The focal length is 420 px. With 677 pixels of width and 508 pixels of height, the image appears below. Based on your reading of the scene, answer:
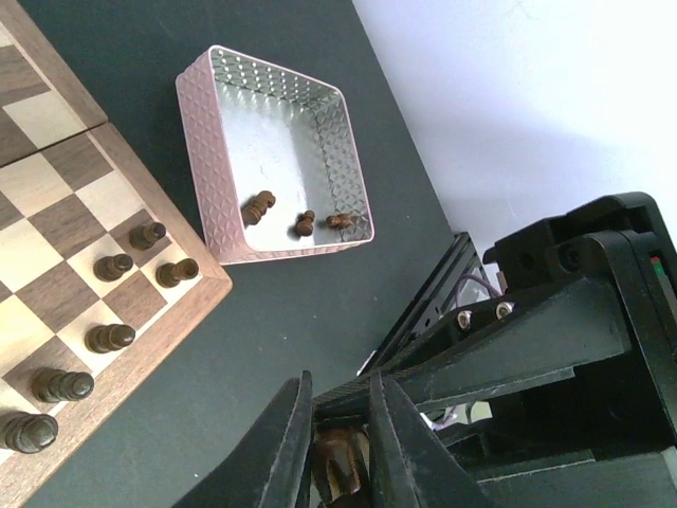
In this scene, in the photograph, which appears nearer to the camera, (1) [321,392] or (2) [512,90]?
(1) [321,392]

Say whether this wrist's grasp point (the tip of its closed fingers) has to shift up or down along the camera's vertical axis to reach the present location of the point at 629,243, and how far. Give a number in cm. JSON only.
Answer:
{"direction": "up", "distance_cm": 3.6}

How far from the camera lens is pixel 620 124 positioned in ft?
1.854

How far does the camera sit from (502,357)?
98mm

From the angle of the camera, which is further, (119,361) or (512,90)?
(512,90)

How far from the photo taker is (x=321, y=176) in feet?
1.538

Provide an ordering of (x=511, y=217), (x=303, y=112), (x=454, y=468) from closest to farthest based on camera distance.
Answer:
(x=454, y=468), (x=303, y=112), (x=511, y=217)

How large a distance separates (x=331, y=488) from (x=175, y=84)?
35.2 cm

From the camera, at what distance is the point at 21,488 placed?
20.5 cm

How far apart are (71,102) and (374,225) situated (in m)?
0.353

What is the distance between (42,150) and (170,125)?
0.113 meters

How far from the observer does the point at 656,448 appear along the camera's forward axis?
3.70 inches

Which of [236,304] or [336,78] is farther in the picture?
[336,78]

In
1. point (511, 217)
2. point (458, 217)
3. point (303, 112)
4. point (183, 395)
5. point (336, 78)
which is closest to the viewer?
point (183, 395)

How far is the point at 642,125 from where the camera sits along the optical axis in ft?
1.815

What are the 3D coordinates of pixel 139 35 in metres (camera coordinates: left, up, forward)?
(0.163, 0.179, 0.332)

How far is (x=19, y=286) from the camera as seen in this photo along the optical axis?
0.219 meters

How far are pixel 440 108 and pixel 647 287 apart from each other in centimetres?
63.2

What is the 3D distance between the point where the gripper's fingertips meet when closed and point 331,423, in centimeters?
0.8

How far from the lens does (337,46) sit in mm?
556

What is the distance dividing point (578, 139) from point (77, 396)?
0.665 m

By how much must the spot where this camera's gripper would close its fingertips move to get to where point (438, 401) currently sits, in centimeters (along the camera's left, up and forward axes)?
(-2.2, -0.1, 0.1)

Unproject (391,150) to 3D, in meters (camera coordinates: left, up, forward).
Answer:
(-0.075, 0.155, 0.607)

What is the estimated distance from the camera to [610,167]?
59.5 cm

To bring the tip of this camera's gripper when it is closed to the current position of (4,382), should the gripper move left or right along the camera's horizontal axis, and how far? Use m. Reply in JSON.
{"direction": "left", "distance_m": 0.170}

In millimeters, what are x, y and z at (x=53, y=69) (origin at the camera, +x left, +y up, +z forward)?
(178, 116, 254)

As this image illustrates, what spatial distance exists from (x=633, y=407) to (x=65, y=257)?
272 millimetres
